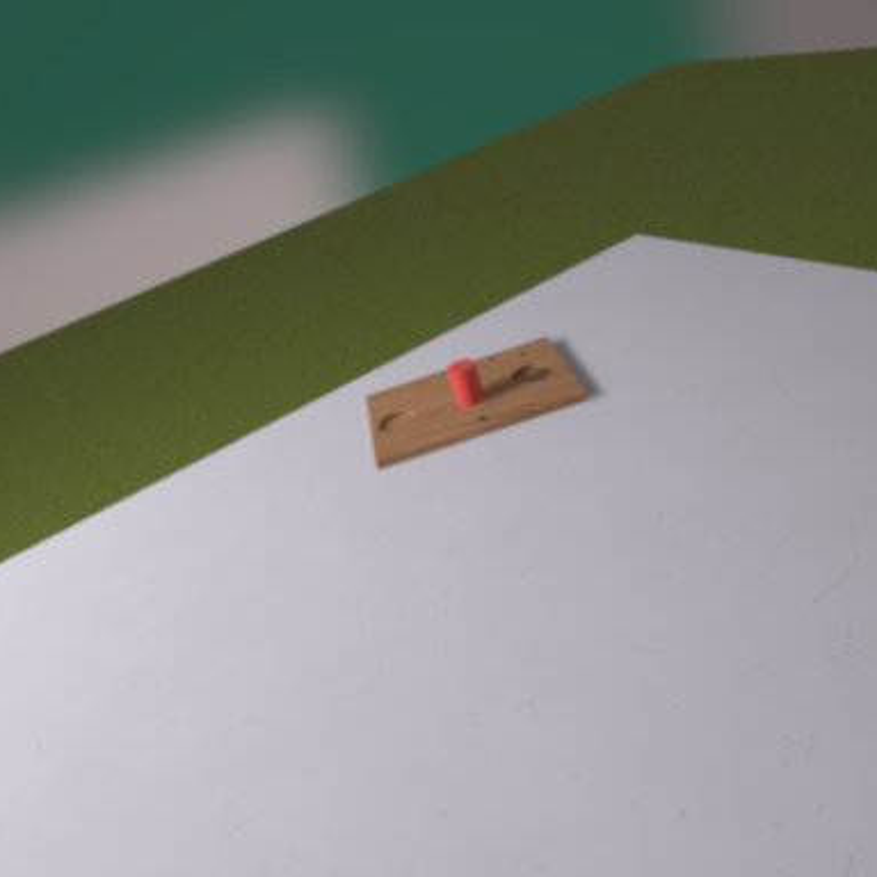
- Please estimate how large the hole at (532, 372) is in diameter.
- around 38 mm
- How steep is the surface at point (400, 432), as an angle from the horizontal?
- around 5 degrees
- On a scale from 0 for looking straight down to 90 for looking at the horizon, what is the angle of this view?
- around 62 degrees
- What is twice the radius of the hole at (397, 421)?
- around 35 mm
